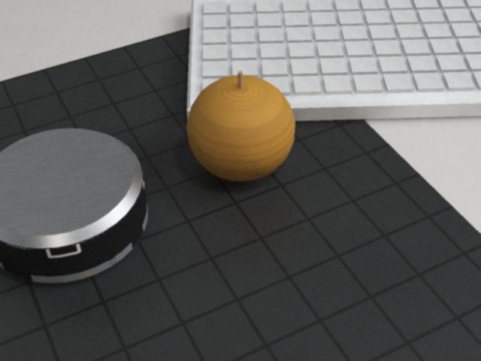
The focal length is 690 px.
Relative to the camera, the can @ (68, 205) sits at a depth of 13.1 in.
Subtracting the depth of the point at (355, 291) from that of the point at (409, 104) gives 3.3 in.
Along the camera's viewing axis, the point at (311, 71) is 17.3 in out.
The straight-line distance between the point at (297, 125) and the can @ (68, 205) is 6.2 in.
Judging by eye, the point at (195, 177) is 15.6 in from the camera.
The distance from the camera to the point at (350, 52) is 17.9 in.
